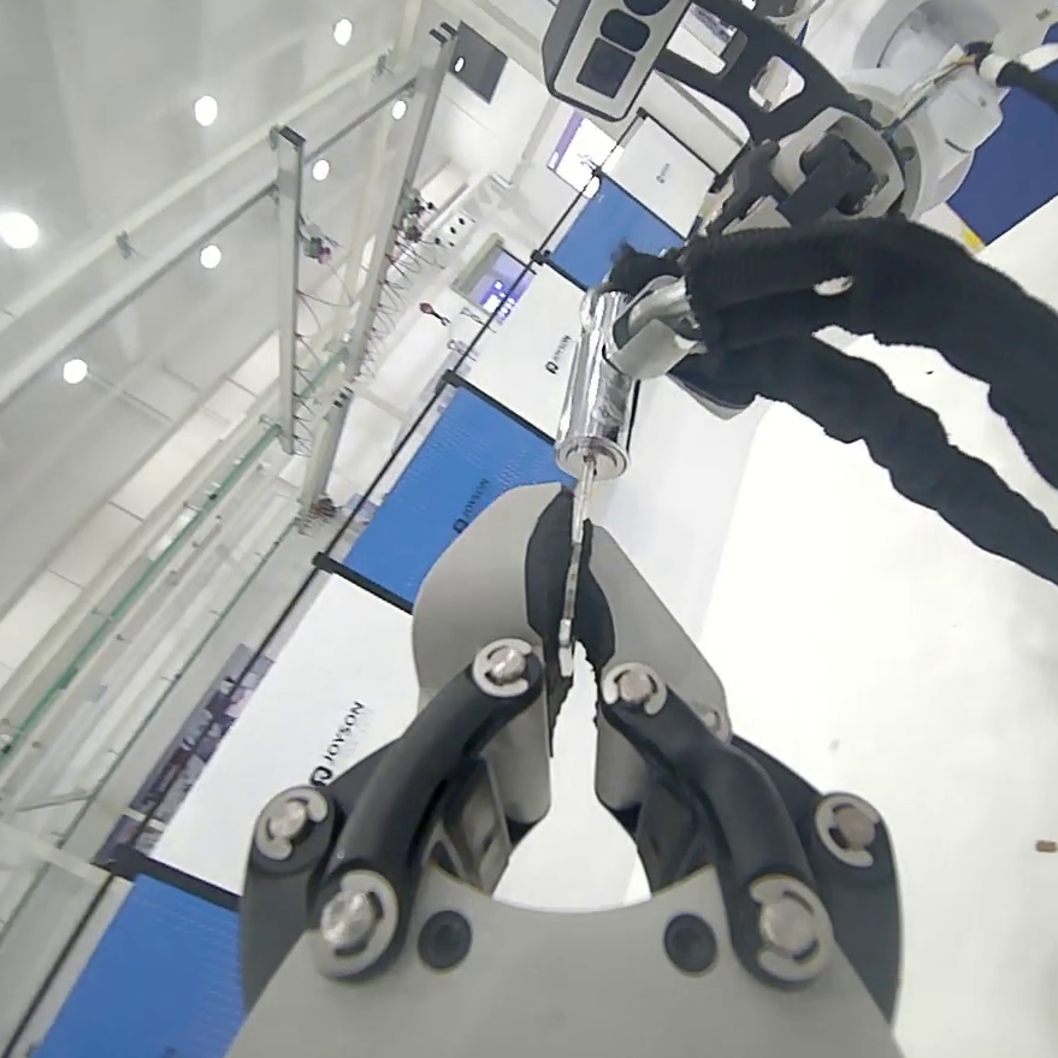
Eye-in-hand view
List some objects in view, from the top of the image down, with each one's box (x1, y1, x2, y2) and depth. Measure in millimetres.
- white partition panel: [610, 116, 715, 235]; 5108 mm
- blue partition panel: [550, 177, 684, 289]; 4723 mm
- white partition panel: [453, 267, 583, 436]; 3922 mm
- blue partition panel: [342, 386, 571, 603]; 3514 mm
- white partition panel: [154, 578, 418, 893]; 2702 mm

